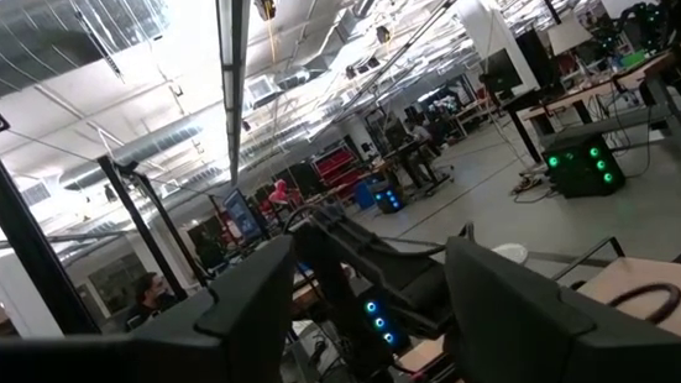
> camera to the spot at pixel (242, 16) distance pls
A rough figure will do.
around 232 centimetres
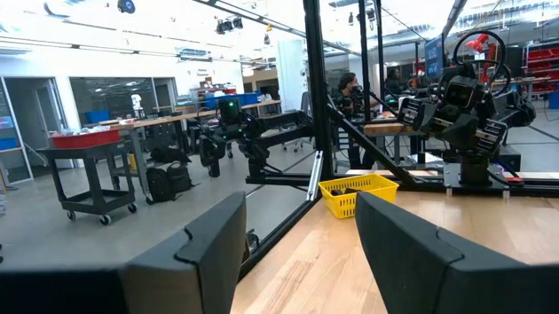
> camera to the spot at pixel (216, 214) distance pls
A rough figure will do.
around 8 centimetres
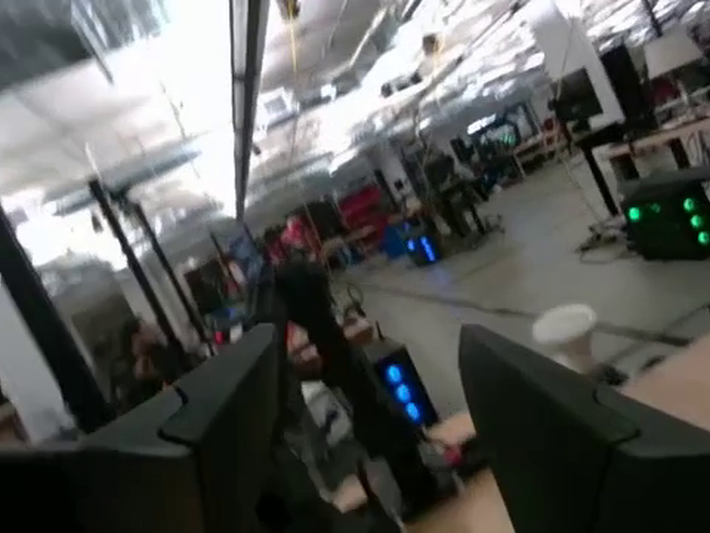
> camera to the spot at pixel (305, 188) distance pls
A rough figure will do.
around 548 centimetres
